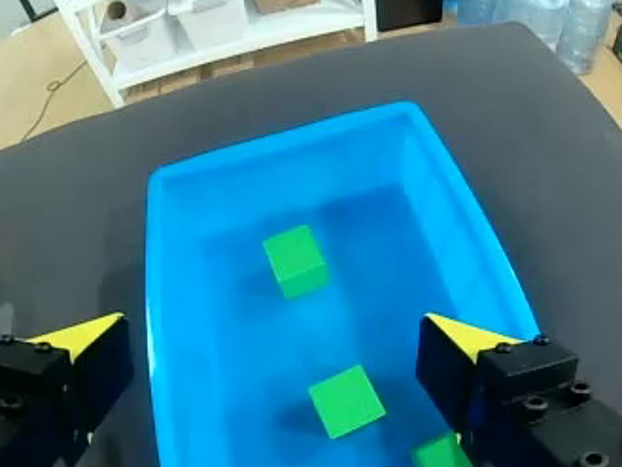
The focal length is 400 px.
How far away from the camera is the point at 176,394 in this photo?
0.172 metres

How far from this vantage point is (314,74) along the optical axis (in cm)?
36.1

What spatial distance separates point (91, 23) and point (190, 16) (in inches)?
16.45

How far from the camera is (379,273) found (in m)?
0.247

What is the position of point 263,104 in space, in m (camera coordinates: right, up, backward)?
(-0.043, 0.116, -0.348)

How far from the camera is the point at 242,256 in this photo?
0.266 m

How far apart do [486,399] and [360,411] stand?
0.111 metres

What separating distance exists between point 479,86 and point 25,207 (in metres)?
0.459

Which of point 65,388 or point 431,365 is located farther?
point 431,365

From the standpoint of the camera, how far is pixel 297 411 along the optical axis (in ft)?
0.697

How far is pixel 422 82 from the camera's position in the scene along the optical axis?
33.5cm

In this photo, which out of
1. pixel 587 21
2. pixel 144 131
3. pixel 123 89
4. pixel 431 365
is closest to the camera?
pixel 431 365

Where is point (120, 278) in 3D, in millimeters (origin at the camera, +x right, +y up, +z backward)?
(-143, -38, -278)

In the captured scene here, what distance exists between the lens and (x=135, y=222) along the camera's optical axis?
0.303 metres

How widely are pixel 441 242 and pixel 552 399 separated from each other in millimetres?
163

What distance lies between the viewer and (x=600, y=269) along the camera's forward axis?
0.734ft

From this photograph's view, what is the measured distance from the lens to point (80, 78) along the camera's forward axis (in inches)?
69.62

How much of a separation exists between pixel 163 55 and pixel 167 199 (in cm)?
142.8

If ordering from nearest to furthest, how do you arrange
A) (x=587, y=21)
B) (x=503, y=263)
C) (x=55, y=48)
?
(x=503, y=263) → (x=587, y=21) → (x=55, y=48)

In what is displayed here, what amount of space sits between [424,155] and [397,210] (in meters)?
0.054

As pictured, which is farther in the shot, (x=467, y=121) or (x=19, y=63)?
(x=19, y=63)

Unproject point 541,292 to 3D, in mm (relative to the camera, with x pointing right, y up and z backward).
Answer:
(149, -42, -227)

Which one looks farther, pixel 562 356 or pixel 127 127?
pixel 127 127
